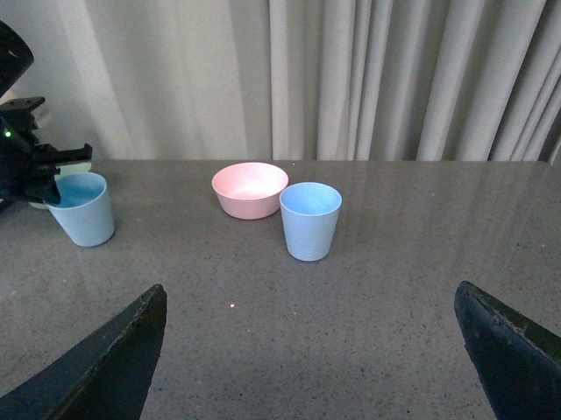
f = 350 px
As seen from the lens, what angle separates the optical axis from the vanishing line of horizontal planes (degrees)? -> Around 33 deg.
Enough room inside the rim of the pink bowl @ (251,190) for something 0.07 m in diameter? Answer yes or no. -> Yes.
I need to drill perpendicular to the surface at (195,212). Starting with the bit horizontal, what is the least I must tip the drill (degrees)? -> Around 90 deg.
